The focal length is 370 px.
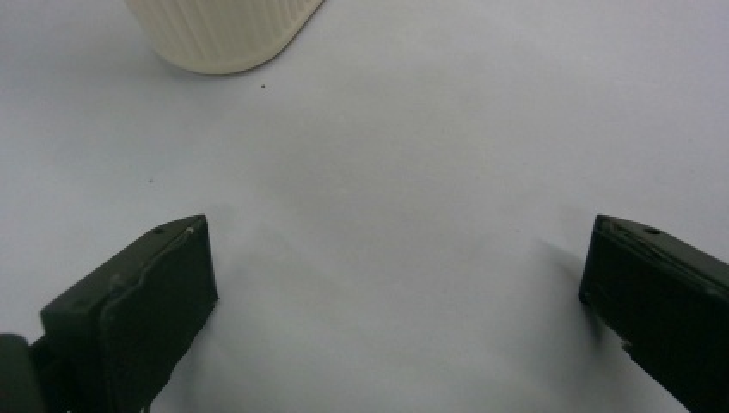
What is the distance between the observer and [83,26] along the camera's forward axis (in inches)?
5.39

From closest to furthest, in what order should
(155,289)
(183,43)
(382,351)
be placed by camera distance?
1. (155,289)
2. (382,351)
3. (183,43)

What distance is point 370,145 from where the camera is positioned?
114 mm

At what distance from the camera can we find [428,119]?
0.118 m

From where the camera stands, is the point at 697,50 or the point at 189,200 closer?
the point at 189,200

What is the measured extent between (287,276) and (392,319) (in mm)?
29

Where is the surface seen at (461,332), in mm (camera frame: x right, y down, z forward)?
(24, 31, 91)

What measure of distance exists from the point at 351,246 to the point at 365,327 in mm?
21

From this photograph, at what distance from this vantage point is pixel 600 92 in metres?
0.123

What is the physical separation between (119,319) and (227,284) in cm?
4.1

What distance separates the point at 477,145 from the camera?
0.375ft

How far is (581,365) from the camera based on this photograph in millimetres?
88

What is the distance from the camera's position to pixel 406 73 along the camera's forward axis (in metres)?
0.127

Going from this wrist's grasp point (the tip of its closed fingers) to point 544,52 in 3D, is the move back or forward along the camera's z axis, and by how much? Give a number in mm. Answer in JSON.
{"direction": "forward", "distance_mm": 18}

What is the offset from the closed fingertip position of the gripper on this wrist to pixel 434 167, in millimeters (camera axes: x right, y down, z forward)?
(12, -20, -2)

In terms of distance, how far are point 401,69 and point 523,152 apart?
0.160 ft

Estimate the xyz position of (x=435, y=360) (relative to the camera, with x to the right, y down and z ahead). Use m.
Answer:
(0.017, 0.036, 0.089)

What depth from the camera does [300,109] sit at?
0.393ft

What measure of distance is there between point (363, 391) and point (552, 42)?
0.430 ft

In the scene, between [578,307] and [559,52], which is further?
[559,52]

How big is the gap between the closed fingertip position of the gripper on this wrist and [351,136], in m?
0.033

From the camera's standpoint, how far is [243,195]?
107mm

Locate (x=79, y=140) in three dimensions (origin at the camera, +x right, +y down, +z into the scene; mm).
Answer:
(-88, -21, 115)

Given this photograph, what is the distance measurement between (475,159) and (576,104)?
4.2 cm

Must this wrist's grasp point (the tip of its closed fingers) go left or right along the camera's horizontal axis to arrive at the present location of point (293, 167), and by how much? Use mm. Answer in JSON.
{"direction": "left", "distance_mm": 30}

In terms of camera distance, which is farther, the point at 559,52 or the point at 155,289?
the point at 559,52

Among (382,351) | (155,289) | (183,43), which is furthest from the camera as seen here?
(183,43)
